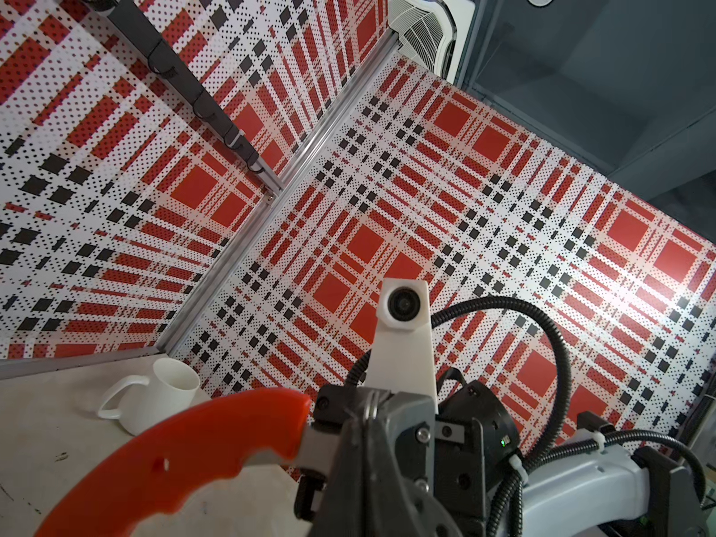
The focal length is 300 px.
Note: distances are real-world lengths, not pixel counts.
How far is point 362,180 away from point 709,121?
7.723 ft

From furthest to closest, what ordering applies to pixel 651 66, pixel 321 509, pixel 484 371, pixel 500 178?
1. pixel 651 66
2. pixel 500 178
3. pixel 484 371
4. pixel 321 509

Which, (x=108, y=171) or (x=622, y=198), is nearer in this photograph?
(x=108, y=171)

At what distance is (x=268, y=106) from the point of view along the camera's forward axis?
1.954 ft

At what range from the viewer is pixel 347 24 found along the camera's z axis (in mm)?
641

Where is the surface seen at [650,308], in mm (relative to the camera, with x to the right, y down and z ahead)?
(645, 82, 654)

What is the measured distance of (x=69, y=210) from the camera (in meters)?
0.427

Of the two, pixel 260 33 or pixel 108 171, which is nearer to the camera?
pixel 108 171

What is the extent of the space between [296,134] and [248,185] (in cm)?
16.3

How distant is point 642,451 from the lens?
0.295 metres

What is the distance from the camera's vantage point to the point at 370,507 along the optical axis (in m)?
0.064

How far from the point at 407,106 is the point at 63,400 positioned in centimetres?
86.9

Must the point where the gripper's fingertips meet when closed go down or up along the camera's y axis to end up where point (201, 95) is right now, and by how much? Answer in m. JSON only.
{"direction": "up", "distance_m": 0.275}

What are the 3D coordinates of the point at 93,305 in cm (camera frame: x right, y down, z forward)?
(-47.5, 6.3, 55.3)

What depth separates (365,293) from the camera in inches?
28.82

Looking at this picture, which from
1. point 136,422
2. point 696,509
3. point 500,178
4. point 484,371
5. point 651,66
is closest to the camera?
point 696,509

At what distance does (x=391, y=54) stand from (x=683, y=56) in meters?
2.480

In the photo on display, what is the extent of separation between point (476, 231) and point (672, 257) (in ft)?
1.407

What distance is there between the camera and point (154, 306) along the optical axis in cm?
67.2

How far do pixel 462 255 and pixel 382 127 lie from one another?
37.2cm

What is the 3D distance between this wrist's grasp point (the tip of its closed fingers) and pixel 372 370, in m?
0.108

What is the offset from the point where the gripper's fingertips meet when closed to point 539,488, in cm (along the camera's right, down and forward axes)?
(16.5, 13.8, 18.0)

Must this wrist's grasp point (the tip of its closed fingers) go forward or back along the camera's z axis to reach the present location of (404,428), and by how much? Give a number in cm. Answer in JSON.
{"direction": "forward", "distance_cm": 3.7}

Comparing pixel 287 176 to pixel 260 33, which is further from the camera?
pixel 287 176

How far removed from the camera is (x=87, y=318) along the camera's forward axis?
555 millimetres

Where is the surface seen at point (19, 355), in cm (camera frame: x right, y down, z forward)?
(-52.6, 12.6, 48.1)

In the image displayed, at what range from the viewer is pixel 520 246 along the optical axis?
0.703m
